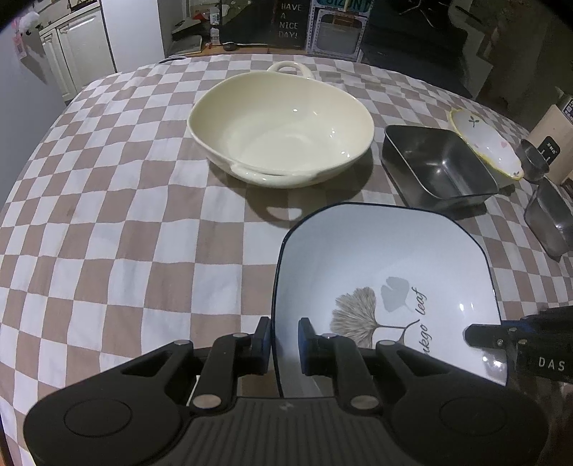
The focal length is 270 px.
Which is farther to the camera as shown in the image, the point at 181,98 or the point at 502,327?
the point at 181,98

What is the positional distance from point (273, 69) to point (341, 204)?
219 mm

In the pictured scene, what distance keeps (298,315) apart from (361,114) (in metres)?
0.215

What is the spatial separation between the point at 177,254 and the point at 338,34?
6.662ft

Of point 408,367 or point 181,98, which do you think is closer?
point 408,367

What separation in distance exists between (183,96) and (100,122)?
135 mm

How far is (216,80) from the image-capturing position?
1.123 ft

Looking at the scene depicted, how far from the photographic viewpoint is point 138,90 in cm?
32.7

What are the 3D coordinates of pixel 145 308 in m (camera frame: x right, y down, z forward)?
(-0.109, 0.037, 0.186)

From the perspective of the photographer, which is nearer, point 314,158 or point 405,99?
point 314,158

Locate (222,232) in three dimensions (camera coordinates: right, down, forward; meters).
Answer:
(-0.054, -0.024, 0.222)

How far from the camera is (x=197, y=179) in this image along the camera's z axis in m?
0.246

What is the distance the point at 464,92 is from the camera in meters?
1.318

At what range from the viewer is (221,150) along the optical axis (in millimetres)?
255

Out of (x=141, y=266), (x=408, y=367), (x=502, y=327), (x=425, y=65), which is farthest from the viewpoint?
(x=425, y=65)

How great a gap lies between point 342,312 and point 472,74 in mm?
2531

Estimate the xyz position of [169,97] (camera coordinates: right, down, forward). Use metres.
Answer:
(-0.174, -0.243, 0.316)

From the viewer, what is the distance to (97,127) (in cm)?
28.2

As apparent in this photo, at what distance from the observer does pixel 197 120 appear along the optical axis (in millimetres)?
222

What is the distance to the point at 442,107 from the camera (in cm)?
38.1

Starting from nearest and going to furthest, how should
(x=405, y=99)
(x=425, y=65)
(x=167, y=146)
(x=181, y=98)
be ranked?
(x=167, y=146)
(x=181, y=98)
(x=405, y=99)
(x=425, y=65)

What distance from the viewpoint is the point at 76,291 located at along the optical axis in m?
0.183

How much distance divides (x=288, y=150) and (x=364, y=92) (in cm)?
21.8
